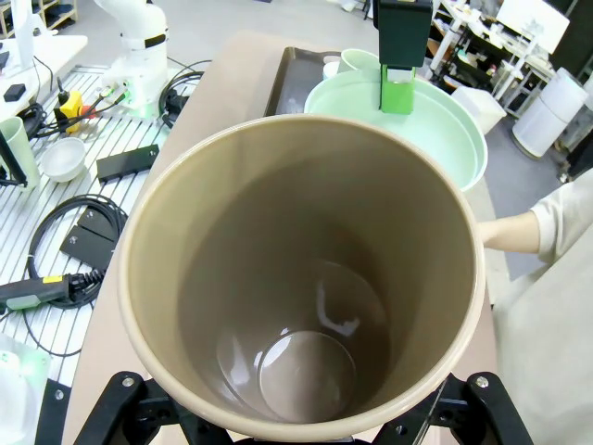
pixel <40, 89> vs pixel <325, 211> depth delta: 0.5 metres.
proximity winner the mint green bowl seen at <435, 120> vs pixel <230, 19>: The mint green bowl seen at <435, 120>.
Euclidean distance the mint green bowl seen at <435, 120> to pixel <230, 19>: 3.1 metres.
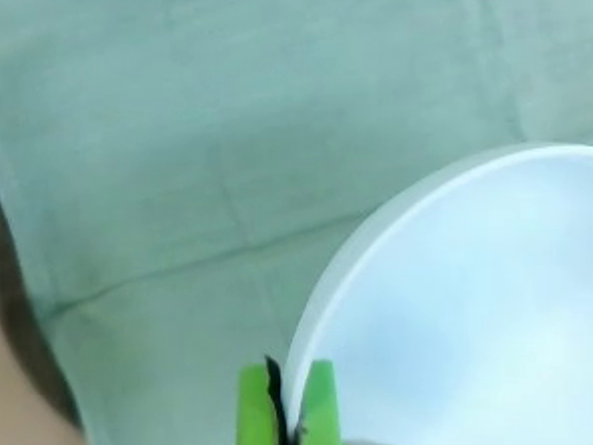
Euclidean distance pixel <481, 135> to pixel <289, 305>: 0.1 metres.
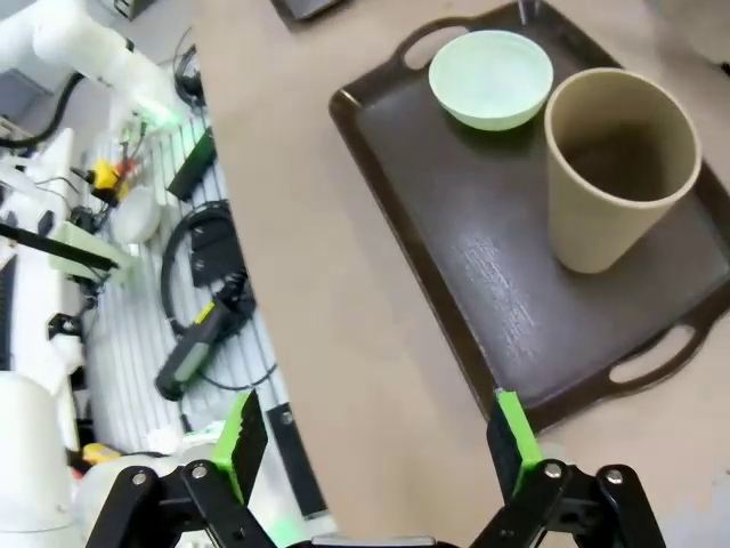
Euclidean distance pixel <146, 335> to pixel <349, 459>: 0.5 metres.
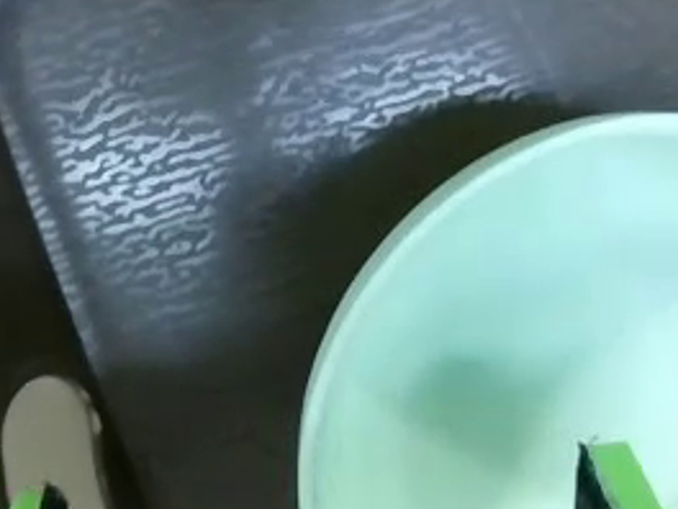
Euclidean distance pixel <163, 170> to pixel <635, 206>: 0.1 metres.
